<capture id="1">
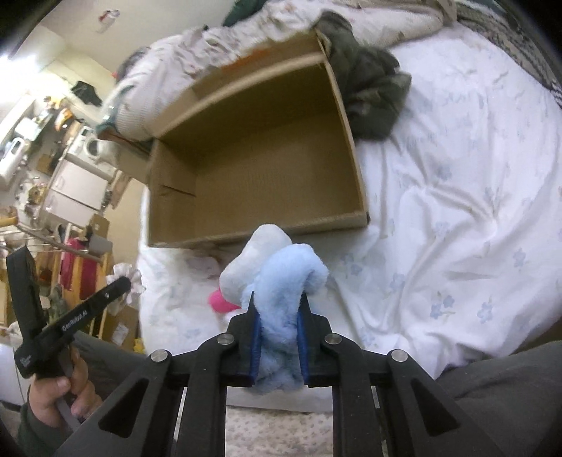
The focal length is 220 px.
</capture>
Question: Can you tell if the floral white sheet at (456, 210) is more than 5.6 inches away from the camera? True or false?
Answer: True.

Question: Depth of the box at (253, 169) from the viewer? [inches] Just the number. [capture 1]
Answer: 12.7

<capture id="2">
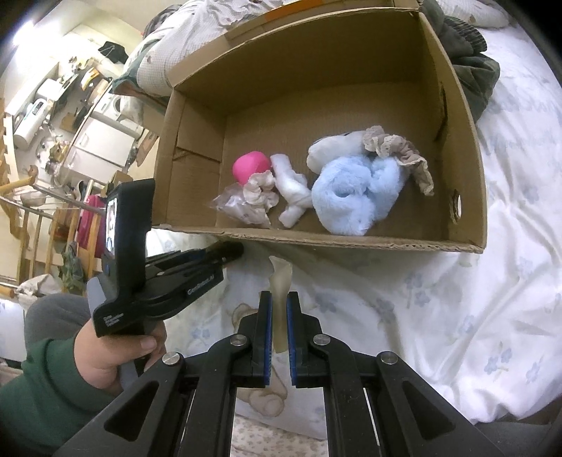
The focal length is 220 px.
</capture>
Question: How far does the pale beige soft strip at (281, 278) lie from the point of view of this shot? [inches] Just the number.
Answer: 5.1

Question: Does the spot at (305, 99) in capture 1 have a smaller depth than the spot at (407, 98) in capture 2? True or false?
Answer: False.

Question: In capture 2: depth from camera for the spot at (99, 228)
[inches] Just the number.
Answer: 46.9

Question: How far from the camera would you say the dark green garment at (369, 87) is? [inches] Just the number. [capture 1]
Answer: 9.0

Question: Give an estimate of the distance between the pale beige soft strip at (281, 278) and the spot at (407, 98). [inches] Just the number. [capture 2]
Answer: 8.8

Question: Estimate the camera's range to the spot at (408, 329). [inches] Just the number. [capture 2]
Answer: 5.9

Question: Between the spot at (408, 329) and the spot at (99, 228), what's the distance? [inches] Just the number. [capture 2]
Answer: 70.3

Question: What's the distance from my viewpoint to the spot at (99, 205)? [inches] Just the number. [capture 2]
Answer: 55.7

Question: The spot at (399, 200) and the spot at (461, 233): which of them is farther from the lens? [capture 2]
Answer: spot at (399, 200)

